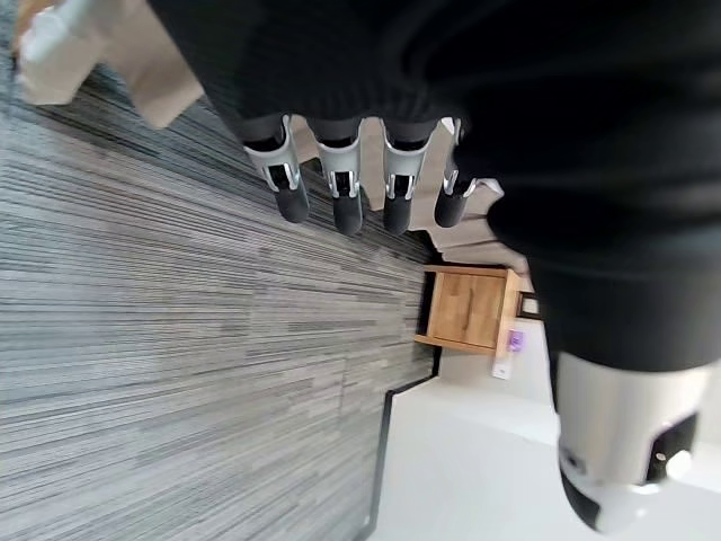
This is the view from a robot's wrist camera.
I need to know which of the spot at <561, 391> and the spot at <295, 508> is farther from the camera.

The spot at <295, 508>

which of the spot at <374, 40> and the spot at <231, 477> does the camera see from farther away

The spot at <231, 477>

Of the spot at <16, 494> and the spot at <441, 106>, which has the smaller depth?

The spot at <441, 106>

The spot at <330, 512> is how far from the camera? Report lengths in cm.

124.2 centimeters

